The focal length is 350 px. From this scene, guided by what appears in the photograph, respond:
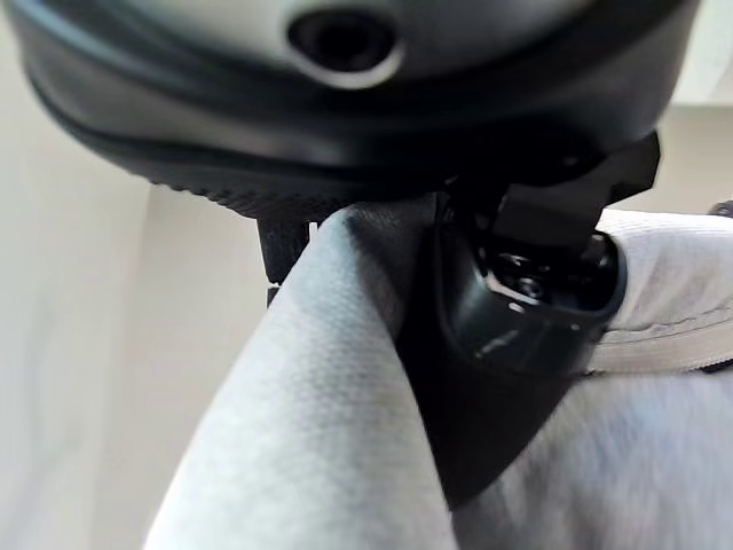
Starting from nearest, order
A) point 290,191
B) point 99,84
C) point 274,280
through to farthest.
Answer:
point 99,84, point 290,191, point 274,280

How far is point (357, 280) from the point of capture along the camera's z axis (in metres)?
0.070

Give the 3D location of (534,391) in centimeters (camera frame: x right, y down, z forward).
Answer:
(3.0, 2.0, 6.9)

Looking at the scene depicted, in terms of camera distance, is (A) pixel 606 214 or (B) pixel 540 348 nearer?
(B) pixel 540 348

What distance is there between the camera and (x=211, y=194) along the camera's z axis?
7.3 centimetres

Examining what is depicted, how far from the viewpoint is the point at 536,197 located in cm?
6.4

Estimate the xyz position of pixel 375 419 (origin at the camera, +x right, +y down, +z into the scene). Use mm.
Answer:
(-1, 21, 55)

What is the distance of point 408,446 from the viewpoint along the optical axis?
6.1 centimetres

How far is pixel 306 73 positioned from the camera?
5.1 centimetres

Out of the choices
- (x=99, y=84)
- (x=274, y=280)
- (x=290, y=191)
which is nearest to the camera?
(x=99, y=84)

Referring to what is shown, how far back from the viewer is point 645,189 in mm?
72

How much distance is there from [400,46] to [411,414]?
5.7cm

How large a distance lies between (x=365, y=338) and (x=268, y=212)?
0.136 feet

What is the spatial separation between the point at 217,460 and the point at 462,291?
0.048 meters

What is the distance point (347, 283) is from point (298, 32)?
0.040 metres

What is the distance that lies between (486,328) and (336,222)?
3.9 centimetres

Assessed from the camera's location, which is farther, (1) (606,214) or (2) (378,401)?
(1) (606,214)

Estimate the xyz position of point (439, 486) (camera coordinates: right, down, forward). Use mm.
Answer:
(10, 35, 63)

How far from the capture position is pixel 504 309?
60 mm

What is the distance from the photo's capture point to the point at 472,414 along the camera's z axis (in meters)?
0.073

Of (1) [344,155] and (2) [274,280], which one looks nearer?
(1) [344,155]

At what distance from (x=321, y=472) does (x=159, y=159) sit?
0.060 meters

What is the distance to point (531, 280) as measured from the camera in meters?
0.065
